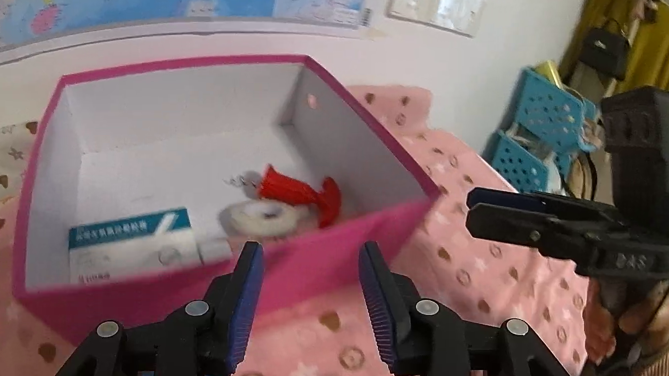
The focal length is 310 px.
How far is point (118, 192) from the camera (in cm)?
27.5
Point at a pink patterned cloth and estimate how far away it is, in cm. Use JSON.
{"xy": [330, 357], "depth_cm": 20.9}
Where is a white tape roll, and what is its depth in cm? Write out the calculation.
Pixel: (255, 217)
Endpoints: (230, 218), (298, 218)
Size in pixels = 298 - 230 = 68 px
Real size ≈ 6.3 cm
Distance from the camera = focal length × real size / size in pixels = 310 × 6.3 / 68 = 28.7 cm
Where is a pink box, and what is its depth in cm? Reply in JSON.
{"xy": [130, 140], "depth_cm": 32.2}
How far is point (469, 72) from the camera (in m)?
0.59
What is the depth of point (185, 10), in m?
0.29
